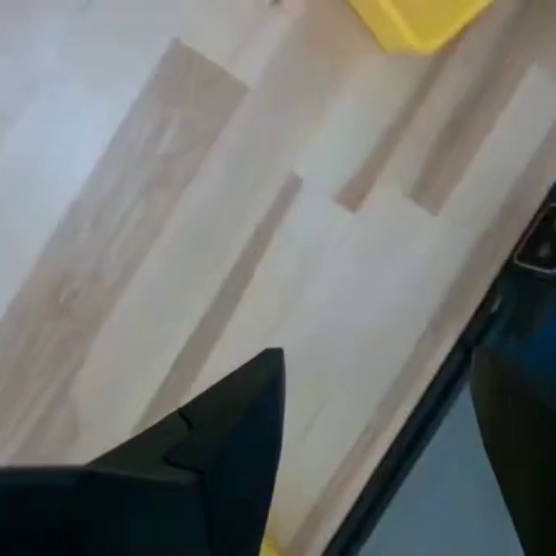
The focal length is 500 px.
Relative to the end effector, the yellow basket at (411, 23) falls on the right.
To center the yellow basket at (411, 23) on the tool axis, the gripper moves 0.028 meters right and 0.092 meters up.
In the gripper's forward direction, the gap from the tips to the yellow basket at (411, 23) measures 0.178 meters.
